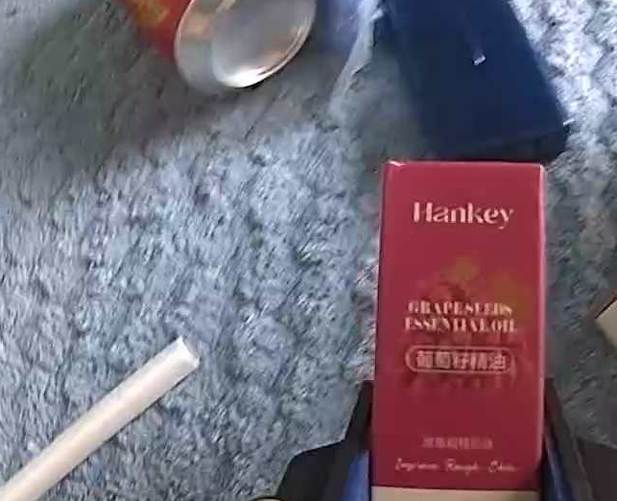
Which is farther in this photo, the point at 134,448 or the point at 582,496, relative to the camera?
the point at 134,448

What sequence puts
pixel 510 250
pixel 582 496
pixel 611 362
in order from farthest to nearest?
pixel 611 362 > pixel 510 250 > pixel 582 496

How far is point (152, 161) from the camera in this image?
223mm

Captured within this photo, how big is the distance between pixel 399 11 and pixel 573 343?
0.445ft

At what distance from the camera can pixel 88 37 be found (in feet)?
0.851

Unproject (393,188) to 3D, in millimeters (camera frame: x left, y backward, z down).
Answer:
(-15, -100, -11)

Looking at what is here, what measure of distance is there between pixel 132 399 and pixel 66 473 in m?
0.038

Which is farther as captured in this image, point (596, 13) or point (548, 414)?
point (596, 13)

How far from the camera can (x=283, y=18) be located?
224mm

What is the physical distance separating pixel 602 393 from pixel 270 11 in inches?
7.25

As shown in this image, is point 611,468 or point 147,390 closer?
point 611,468

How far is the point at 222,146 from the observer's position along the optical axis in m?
0.219

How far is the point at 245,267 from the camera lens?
0.656ft

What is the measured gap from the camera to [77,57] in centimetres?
25.6

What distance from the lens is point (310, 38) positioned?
9.17 inches

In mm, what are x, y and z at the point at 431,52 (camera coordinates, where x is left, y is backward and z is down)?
(-41, -200, -71)

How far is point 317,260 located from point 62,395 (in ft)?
0.345

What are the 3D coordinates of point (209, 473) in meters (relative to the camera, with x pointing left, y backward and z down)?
(0.034, -0.178, 0.069)

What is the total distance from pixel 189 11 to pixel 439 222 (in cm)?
14.9

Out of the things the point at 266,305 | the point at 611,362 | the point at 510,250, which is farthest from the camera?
the point at 266,305

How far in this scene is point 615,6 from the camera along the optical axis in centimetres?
21.3

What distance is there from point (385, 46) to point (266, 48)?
4.7cm

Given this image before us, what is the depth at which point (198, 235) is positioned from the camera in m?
0.207
